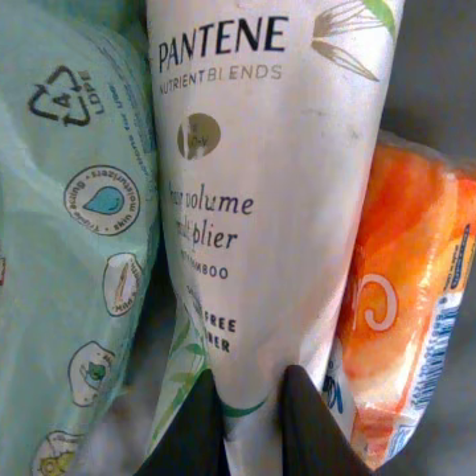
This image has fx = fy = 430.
1. Wiping the photo from its left edge toward its right edge, which gets reached sooner, the green packet seen at (x=77, y=94) or the white Pantene sachet seen at (x=271, y=68)?
A) the white Pantene sachet
B) the green packet
B)
2. If this shot were printed on clear film and looked at from the back, would the white Pantene sachet seen at (x=271, y=68) appear on the left or right of the green packet seen at (x=77, y=94)?
A) right
B) left
B)
